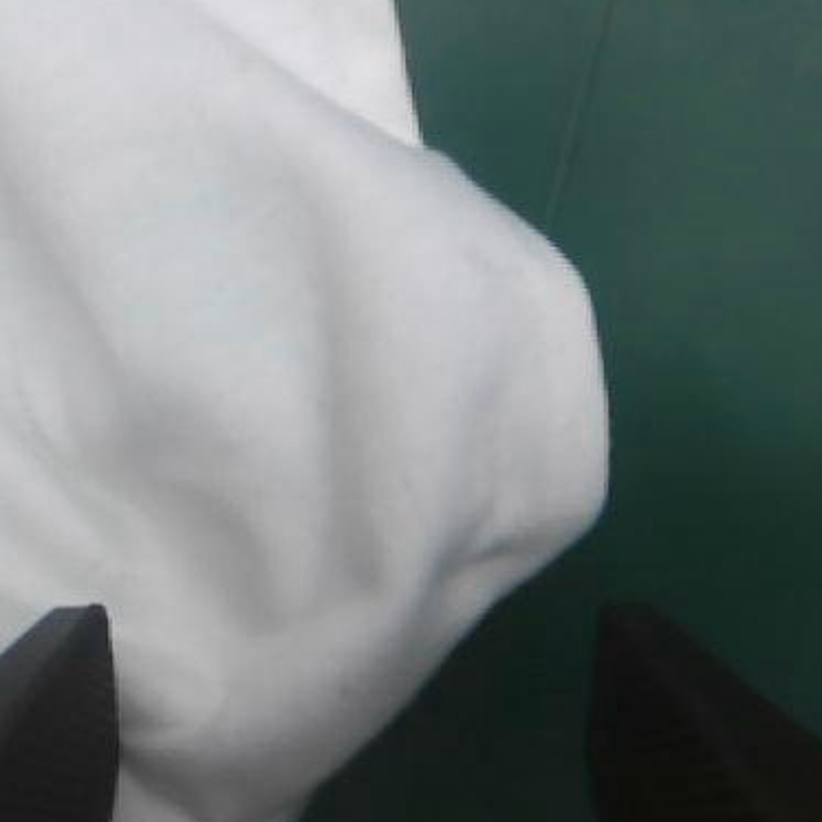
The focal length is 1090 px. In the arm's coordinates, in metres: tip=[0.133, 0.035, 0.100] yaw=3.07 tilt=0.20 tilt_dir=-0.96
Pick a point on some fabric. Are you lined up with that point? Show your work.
Fabric: at (62, 280)
Where the gripper would land: (345, 682)
Error right in the image: about -0.035 m
Error up in the image: about 0.043 m
Image right, in the arm's axes = (cos(yaw), sin(yaw)) = (cos(3.07), sin(3.07)) = (-0.997, 0.072)
Image up, in the arm's axes = (-sin(yaw), cos(yaw)) = (-0.072, -0.997)
Move = error right * image right + error up * image up = -0.035 * (-0.997, 0.072) + 0.043 * (-0.072, -0.997) = (0.032, -0.045) m
Target = tip + move = (0.133, 0.035) + (0.032, -0.045) = (0.165, -0.010) m
Distance to move = sqrt(0.032^2 + (-0.045)^2) = 0.055 m
Lined up (within 0.02 m)? 0.055 >= 0.02, so no
